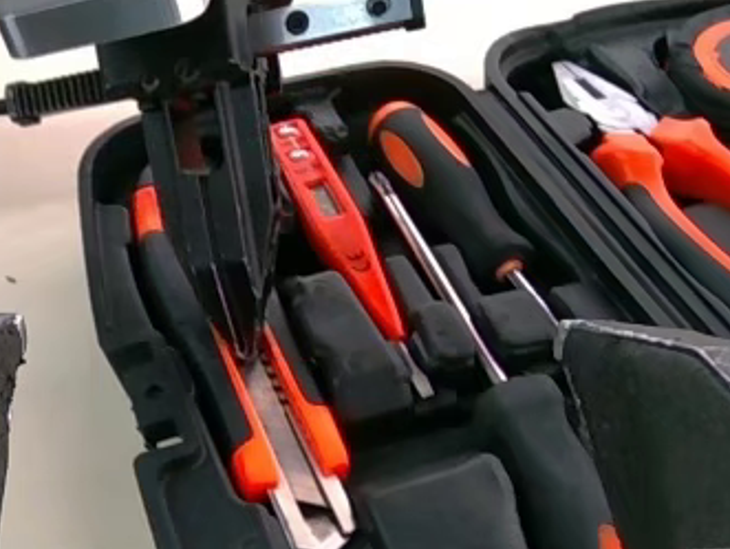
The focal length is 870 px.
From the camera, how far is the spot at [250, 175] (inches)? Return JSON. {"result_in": 9}
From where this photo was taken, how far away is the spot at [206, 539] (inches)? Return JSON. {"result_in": 8}
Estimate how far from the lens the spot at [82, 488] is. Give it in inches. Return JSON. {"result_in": 9}
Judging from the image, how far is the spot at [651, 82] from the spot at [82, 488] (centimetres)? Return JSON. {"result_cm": 24}
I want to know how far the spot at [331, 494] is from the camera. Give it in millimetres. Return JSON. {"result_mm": 207}
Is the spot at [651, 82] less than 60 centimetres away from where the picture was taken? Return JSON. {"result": true}
